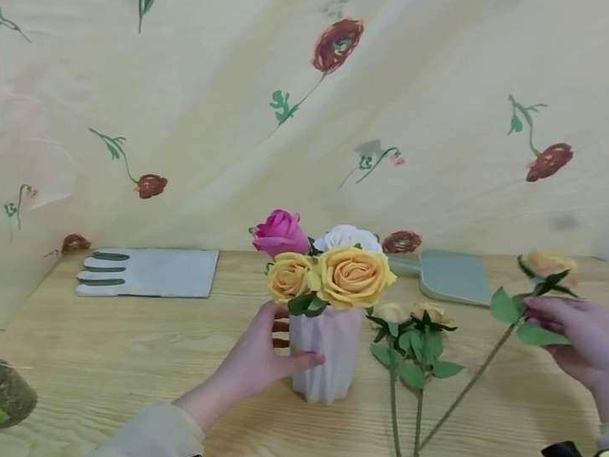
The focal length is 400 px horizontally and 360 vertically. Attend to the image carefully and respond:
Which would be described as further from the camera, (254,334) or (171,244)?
(171,244)

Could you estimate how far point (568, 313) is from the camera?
42.9 centimetres

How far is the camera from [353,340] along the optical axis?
428 mm

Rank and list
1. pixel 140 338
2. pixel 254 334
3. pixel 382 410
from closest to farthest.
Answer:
pixel 254 334 → pixel 382 410 → pixel 140 338

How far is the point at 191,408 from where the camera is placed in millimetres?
375

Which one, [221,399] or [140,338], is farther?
[140,338]

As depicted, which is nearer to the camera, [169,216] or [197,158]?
[197,158]

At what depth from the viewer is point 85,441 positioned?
45.4cm

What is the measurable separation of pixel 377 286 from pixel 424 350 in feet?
1.031

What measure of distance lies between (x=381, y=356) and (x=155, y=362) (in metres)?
0.322

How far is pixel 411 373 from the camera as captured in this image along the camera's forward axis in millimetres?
531

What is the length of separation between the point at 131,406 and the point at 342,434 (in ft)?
0.896

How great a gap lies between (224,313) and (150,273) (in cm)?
17.6

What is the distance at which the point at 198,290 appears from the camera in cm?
66.5

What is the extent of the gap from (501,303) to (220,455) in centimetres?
37.0

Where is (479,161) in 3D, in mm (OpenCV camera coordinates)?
(255, -108, 636)

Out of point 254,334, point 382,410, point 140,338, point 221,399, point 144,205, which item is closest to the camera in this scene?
point 221,399

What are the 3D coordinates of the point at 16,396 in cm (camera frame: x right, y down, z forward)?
(-36.2, 23.5, 45.4)

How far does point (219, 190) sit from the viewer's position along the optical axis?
667mm

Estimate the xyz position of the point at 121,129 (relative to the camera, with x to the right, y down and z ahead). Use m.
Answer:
(-0.280, -0.168, 0.589)

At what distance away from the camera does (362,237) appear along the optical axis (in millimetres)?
367

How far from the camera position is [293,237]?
36.9 cm

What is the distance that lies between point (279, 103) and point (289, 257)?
12.23 inches
